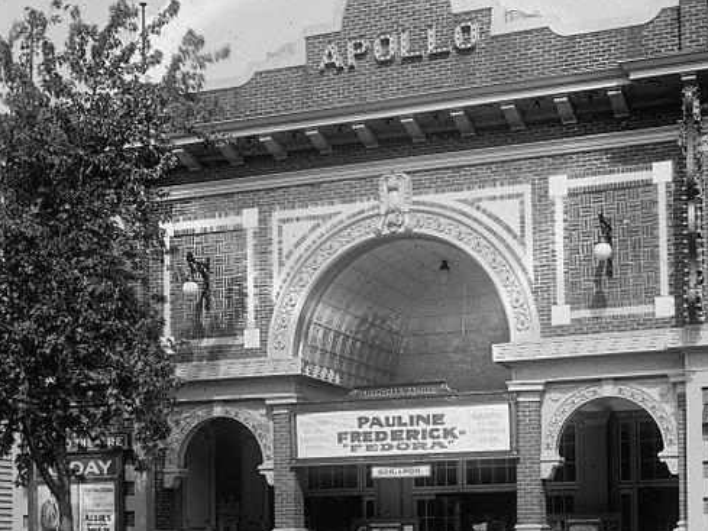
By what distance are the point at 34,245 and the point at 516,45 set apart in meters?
8.85

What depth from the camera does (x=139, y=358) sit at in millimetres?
21403

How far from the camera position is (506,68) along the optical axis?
81.8ft

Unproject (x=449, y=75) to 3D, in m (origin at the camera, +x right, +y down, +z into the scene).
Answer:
(1.63, -3.24, 25.36)

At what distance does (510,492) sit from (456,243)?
6.92m

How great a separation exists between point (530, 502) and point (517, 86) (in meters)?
6.83

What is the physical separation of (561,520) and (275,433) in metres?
6.06

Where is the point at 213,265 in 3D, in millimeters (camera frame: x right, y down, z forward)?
(-2539, 1, 27234)

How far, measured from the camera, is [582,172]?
24250 mm

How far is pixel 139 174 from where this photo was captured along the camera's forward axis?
21799 millimetres

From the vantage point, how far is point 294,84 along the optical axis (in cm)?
2666

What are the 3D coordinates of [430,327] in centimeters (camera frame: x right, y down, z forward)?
(159, 129, 3082)

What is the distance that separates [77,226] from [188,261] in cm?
571

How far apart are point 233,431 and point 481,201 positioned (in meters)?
8.34

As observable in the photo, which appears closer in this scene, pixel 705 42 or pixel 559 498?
pixel 705 42

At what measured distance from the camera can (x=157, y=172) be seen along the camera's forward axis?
73.1 feet

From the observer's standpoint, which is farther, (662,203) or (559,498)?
(559,498)

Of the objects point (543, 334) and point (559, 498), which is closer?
point (543, 334)

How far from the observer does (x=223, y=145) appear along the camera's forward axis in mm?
26633

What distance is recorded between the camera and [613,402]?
2486cm

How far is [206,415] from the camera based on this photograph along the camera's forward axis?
27.0 metres
